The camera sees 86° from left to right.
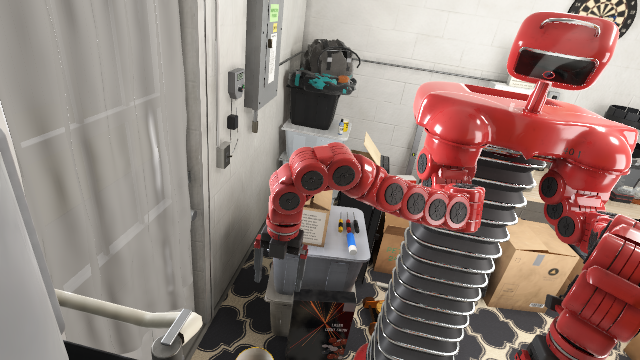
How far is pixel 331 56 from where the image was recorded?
2519mm

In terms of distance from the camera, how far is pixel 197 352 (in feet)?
6.12

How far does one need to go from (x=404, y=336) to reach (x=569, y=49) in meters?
1.19

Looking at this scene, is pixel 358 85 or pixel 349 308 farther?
pixel 358 85

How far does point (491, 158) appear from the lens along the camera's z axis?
3.410 feet

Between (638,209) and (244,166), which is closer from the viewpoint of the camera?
(244,166)

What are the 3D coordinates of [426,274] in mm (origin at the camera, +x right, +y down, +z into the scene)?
(399, 354, 1285)

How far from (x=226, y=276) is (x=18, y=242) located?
2.18 metres

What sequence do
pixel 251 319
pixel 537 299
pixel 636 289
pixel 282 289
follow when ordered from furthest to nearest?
pixel 537 299 > pixel 251 319 > pixel 282 289 > pixel 636 289

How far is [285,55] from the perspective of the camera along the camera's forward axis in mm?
2606

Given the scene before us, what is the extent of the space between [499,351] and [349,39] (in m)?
2.60

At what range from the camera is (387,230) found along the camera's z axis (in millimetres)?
2408

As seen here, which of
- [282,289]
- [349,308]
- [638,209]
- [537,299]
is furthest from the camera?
[638,209]

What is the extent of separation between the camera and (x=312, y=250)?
1.68 m

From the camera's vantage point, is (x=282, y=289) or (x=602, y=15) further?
(x=602, y=15)

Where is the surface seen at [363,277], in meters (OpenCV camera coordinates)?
(0.306, 0.686, 2.410)

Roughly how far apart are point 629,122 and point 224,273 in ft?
10.30

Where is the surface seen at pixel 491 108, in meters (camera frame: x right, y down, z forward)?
(0.427, -0.178, 0.854)

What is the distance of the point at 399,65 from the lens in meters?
3.01

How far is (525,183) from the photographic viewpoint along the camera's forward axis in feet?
3.52

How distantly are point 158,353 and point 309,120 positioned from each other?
2.52 metres

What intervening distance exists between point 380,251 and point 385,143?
1.23 m

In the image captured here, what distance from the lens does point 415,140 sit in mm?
3199
